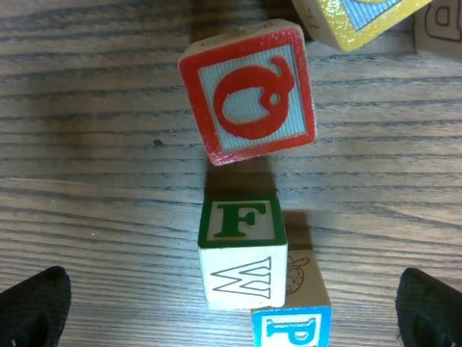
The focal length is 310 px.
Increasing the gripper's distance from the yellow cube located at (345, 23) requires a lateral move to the left.
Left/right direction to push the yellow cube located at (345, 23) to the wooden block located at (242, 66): left.
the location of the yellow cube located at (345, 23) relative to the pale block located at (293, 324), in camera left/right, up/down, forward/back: 0.0 in to the right, 3.6 in up and 2.0 in back
